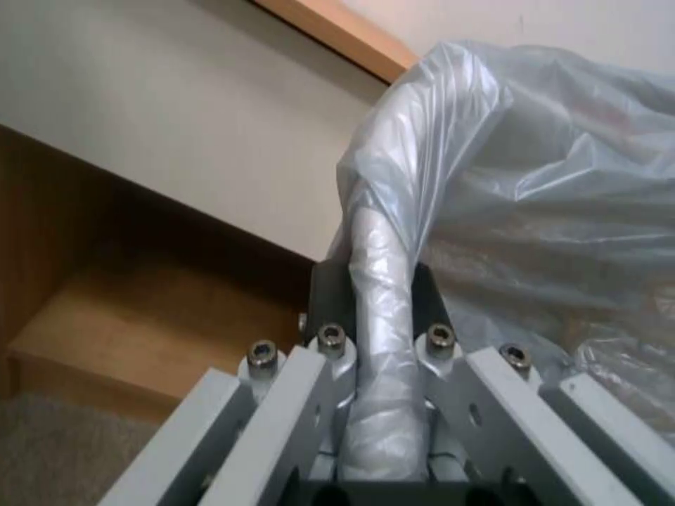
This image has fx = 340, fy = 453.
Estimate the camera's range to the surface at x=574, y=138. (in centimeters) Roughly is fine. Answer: 15 centimeters.
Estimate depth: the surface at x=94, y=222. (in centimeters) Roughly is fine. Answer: 51 centimeters.
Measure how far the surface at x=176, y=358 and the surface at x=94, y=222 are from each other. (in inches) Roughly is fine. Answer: 8 inches.
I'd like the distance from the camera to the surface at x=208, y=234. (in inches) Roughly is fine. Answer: 27 inches.
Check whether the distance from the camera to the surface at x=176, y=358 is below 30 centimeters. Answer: No.
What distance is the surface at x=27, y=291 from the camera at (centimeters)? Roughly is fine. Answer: 40 centimeters.
